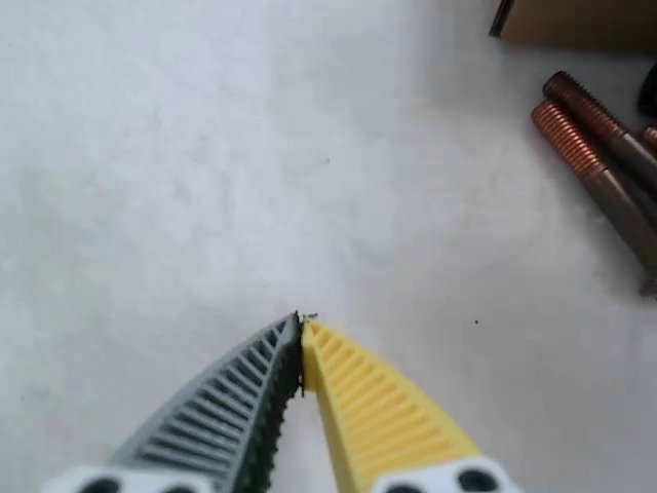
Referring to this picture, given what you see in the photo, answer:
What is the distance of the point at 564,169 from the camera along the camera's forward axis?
0.508ft

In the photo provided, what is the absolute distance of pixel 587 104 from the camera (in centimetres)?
14.8

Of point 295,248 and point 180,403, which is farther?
point 295,248

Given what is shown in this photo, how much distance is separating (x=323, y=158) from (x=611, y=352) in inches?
4.34

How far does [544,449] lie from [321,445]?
6.6 cm

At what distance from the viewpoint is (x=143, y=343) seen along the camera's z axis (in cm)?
15.7

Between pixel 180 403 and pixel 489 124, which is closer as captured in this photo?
pixel 180 403

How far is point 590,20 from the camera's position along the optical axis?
0.495 feet

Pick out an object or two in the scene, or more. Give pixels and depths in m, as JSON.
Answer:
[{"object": "bolts", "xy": [595, 169], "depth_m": 0.147}]

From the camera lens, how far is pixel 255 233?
0.526 feet

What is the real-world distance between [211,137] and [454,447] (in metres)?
0.13

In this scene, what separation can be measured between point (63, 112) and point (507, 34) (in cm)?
16.7

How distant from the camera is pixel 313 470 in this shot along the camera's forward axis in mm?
143

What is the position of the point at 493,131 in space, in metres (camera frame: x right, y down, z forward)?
(0.056, -0.040, 0.159)

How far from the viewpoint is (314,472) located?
14.3 centimetres

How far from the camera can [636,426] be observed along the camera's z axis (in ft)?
0.45

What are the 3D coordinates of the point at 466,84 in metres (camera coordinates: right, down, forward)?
(0.048, -0.058, 0.164)

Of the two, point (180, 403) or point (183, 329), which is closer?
point (180, 403)
